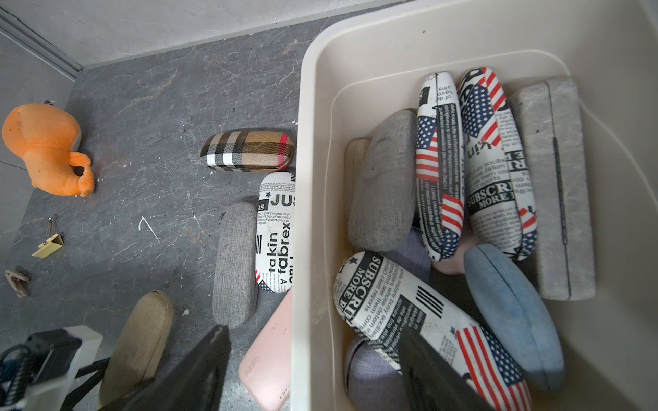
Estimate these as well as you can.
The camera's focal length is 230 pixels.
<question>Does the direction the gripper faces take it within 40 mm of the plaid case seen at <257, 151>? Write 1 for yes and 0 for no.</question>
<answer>0</answer>
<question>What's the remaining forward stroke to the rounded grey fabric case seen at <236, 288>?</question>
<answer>165 mm</answer>
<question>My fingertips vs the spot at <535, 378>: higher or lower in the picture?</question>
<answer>higher</answer>
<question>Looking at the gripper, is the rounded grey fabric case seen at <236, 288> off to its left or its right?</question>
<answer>left</answer>
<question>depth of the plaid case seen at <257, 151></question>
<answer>352 mm</answer>
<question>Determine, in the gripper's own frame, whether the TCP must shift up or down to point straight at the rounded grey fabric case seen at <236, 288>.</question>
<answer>down</answer>
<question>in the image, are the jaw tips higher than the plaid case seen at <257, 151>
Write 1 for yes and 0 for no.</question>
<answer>0</answer>
